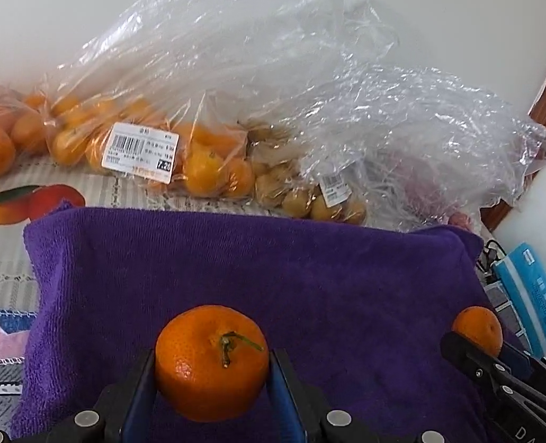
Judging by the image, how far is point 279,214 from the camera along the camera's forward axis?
265mm

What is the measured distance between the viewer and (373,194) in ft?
0.920

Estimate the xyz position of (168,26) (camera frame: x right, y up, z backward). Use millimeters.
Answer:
(-66, 146, -198)

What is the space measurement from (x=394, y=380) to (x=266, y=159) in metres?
0.188

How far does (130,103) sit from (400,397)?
0.274 m

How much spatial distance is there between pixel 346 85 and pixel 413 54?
16.4cm

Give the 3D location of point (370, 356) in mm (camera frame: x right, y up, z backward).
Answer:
(65, -83, -190)

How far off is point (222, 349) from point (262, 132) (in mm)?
217

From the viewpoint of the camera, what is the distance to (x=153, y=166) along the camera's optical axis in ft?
0.720

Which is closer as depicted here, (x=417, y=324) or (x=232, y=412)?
(x=232, y=412)

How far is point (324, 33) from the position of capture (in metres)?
0.258

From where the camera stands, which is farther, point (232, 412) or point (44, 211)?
point (44, 211)

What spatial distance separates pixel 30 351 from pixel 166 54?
213 millimetres

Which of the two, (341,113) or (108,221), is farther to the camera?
(341,113)

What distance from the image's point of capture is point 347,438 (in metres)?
0.065

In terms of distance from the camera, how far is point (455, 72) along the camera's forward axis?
1.210 ft

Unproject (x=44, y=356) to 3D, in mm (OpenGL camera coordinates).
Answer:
(-83, -48, -91)

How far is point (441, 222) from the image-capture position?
0.326m

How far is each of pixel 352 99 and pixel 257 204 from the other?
122 mm

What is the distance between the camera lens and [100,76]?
0.665ft

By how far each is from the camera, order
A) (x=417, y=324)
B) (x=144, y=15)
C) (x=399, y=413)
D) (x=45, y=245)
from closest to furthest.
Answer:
1. (x=45, y=245)
2. (x=399, y=413)
3. (x=144, y=15)
4. (x=417, y=324)

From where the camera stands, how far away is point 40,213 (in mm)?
176

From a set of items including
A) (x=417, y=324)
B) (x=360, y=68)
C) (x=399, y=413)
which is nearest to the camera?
(x=399, y=413)
